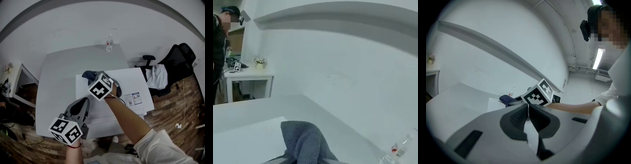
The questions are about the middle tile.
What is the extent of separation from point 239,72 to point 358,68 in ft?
3.961

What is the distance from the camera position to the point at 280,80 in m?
1.260

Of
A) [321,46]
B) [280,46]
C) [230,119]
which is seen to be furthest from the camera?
[280,46]

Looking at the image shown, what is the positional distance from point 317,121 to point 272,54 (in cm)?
112.3

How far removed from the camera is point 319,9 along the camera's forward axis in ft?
2.536

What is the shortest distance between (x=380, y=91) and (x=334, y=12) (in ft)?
2.070

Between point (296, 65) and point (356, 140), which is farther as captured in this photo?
point (296, 65)

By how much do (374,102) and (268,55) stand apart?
1.452m

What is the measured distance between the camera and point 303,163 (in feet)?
0.263

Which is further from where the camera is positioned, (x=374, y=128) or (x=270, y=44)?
(x=270, y=44)

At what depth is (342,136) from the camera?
589 mm

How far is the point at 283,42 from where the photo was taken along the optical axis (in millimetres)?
1191

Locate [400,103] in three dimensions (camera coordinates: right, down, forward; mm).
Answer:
(471, 91, 495)

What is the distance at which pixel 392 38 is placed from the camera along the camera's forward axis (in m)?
0.529

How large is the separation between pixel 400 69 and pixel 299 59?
0.808 metres

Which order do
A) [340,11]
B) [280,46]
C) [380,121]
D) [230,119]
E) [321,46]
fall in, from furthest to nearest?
[280,46]
[321,46]
[340,11]
[380,121]
[230,119]

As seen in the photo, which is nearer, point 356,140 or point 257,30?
point 356,140

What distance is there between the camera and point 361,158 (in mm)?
453

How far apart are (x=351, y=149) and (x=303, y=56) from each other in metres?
0.845

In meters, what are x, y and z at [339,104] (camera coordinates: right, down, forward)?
(0.175, 0.164, 0.748)

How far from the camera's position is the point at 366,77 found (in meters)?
0.631

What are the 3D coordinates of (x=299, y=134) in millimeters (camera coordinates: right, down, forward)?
(-18, 60, 110)

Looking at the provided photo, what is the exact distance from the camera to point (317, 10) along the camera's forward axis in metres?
0.811
